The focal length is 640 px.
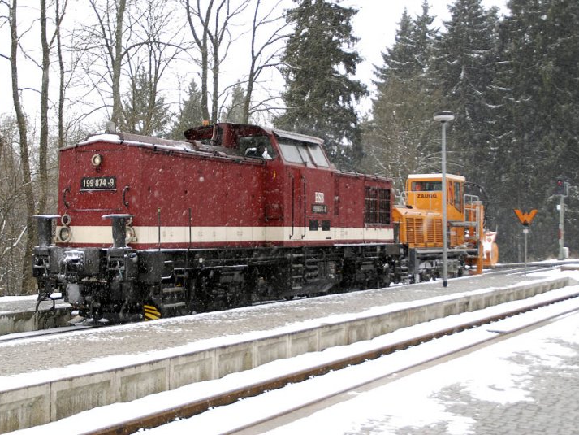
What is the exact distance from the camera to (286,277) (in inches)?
567

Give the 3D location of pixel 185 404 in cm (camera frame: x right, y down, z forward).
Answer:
(-103, 185, 626)

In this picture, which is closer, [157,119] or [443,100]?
[157,119]

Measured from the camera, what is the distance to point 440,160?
42304mm

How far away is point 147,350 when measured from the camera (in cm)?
783

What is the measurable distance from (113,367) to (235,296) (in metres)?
7.36

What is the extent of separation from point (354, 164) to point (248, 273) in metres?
30.3

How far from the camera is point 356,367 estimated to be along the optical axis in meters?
8.63

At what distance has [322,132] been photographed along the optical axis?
1644 inches

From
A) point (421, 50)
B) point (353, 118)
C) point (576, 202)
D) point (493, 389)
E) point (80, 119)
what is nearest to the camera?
point (493, 389)

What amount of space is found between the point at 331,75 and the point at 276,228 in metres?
20.0

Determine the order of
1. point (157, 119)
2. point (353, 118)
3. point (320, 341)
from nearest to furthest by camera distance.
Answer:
1. point (320, 341)
2. point (157, 119)
3. point (353, 118)

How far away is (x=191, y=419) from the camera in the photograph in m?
6.16

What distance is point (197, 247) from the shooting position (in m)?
12.4

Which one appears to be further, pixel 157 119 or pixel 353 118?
pixel 353 118

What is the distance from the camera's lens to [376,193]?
18.4 meters

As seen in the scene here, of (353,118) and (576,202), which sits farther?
(576,202)

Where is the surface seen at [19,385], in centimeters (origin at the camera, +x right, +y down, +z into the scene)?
(-231, 143, 538)

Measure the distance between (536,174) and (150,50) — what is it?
96.6 feet

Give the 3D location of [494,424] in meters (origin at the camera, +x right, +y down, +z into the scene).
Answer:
(1.90, 1.92, 5.95)

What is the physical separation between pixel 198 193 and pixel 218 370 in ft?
18.8

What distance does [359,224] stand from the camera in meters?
17.4

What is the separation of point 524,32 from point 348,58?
17065mm
